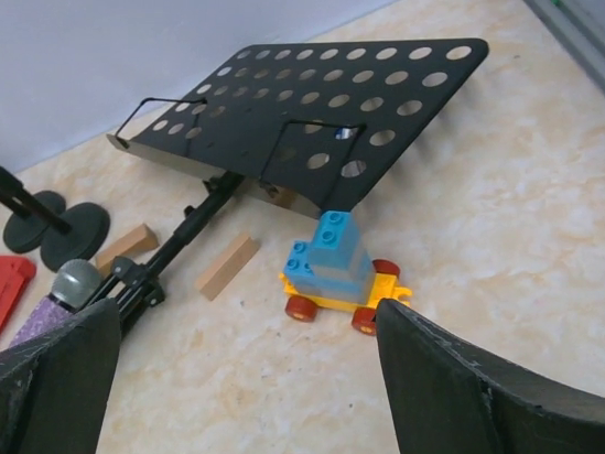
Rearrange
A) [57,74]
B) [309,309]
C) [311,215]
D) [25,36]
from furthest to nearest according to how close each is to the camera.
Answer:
[57,74]
[25,36]
[309,309]
[311,215]

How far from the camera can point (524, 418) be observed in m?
0.070

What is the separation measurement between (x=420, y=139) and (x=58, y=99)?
58.6 centimetres

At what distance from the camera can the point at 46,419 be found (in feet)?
0.292

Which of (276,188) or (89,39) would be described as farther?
(89,39)

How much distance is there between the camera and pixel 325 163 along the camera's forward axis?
0.435 metres

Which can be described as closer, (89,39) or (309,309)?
(309,309)

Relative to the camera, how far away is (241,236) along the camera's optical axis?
492 mm

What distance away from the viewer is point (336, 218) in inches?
13.49

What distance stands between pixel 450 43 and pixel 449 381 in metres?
0.472

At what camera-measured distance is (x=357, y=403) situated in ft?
1.239

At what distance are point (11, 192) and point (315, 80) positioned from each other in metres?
0.382

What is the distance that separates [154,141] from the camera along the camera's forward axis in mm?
612

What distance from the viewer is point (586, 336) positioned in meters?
0.352

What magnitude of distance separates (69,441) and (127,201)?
57.7 cm

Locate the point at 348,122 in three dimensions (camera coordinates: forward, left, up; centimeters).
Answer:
(46.9, -4.3, 10.0)

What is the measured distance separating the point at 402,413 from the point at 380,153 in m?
0.312

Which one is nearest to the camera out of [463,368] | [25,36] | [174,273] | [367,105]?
[463,368]

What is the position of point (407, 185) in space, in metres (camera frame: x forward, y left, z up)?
(0.487, -0.103, 0.041)

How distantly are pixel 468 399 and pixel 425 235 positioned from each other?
0.368m

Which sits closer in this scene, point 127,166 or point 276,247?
point 276,247

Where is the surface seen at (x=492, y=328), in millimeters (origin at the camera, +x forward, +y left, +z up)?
(377, -145, -79)

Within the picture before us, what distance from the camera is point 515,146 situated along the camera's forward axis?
0.468 m
